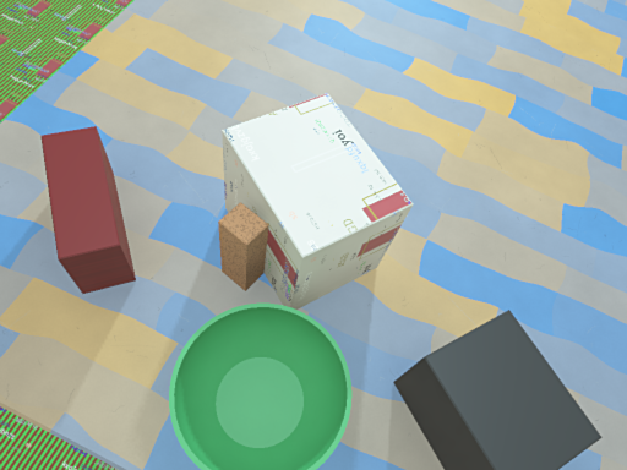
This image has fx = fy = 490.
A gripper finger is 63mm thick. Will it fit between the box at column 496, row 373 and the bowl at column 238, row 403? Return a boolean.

False

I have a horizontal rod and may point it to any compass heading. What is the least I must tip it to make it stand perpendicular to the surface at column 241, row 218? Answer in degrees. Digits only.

90

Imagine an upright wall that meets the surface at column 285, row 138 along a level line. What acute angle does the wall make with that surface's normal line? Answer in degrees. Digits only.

0

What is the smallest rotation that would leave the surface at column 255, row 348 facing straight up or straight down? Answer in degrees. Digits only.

42

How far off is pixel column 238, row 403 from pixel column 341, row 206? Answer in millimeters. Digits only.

137

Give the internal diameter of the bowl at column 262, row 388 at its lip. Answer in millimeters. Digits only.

95

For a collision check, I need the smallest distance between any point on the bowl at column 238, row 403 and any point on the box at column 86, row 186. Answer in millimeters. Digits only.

67

